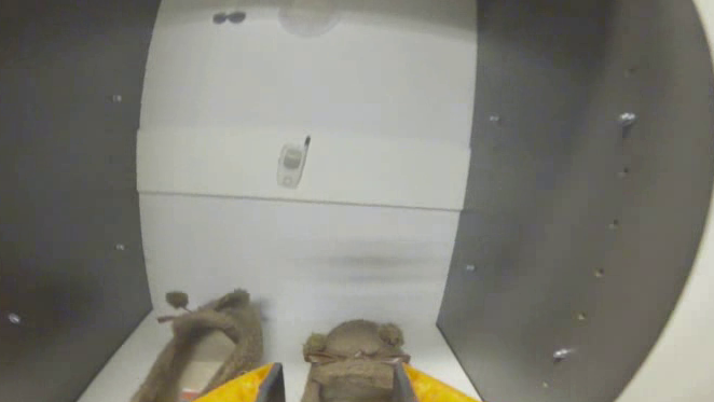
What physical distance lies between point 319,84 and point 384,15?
112 millimetres

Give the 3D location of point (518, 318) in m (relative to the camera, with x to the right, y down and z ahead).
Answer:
(0.116, 0.094, 0.222)

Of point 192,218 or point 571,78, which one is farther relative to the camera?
point 192,218

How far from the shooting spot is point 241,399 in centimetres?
10.1

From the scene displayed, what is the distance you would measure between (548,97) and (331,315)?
12.39 inches

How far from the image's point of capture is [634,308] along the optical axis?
4.73 inches

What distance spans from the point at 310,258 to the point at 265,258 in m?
0.045

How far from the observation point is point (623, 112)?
0.457 ft

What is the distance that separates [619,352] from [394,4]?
38.6 cm

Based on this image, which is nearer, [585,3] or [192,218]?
[585,3]

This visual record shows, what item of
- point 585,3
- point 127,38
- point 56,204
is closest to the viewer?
point 585,3

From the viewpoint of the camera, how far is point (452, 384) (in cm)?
27.5

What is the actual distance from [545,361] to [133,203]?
15.21 inches

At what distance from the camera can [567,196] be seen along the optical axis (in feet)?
0.618

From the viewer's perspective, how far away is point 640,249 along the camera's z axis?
0.412 feet

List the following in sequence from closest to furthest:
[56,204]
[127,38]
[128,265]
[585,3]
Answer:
[585,3], [56,204], [127,38], [128,265]

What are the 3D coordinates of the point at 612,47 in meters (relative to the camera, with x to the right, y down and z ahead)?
(0.141, -0.102, 0.140)

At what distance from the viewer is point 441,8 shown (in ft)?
1.054

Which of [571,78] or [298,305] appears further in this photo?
[298,305]

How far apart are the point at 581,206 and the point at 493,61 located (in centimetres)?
19.2

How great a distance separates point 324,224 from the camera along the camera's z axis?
13.39 inches

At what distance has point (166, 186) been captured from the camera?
0.317m

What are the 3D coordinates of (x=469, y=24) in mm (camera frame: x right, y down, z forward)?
(120, -222, 324)
